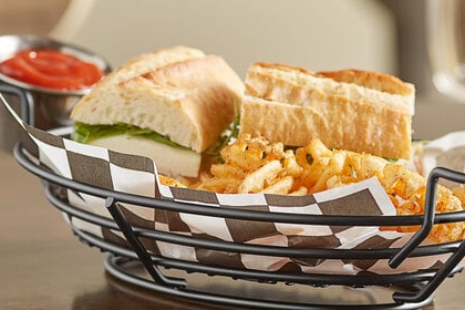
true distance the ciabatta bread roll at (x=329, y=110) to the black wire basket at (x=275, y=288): 8.7 cm
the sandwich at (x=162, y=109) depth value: 94.6 cm
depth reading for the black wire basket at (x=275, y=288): 94.8 cm
